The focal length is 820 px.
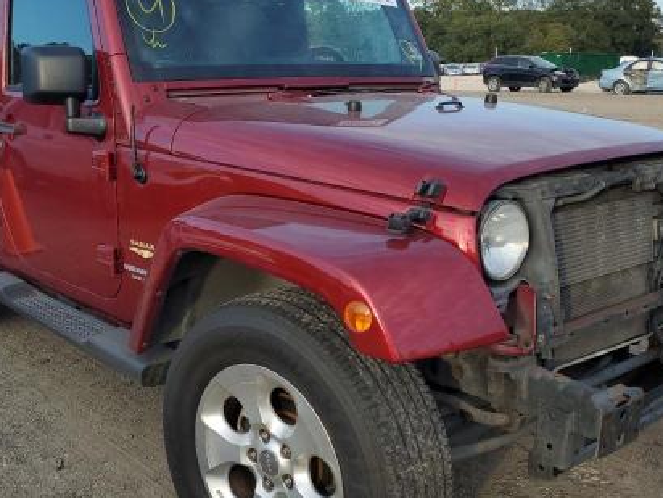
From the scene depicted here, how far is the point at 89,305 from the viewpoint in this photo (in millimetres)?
3588

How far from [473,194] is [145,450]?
2.02 meters

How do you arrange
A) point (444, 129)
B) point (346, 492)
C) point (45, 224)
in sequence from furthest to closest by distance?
point (45, 224) → point (444, 129) → point (346, 492)

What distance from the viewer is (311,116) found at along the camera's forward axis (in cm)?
297

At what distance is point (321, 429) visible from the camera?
228cm

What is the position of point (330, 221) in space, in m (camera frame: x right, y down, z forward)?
(0.00, -0.08, 2.45)

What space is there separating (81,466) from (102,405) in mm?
594

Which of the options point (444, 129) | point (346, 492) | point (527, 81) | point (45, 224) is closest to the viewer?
point (346, 492)

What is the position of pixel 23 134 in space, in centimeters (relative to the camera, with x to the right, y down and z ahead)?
(-142, -53, 371)

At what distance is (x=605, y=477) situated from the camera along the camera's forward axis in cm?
341

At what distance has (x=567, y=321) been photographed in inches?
99.6

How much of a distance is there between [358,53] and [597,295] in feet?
5.91

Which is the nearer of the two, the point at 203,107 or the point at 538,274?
the point at 538,274

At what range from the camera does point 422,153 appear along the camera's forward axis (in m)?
2.47

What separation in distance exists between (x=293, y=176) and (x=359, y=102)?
76 centimetres

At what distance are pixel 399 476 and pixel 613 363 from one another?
1.03 m

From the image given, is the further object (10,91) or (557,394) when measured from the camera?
(10,91)

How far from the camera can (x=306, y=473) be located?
2.41m

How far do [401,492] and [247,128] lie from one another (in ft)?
4.35

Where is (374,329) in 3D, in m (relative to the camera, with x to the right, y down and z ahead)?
(0.11, 0.20, 2.08)

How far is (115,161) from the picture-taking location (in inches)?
126

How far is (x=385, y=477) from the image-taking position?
2.14m

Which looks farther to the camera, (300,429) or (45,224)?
(45,224)
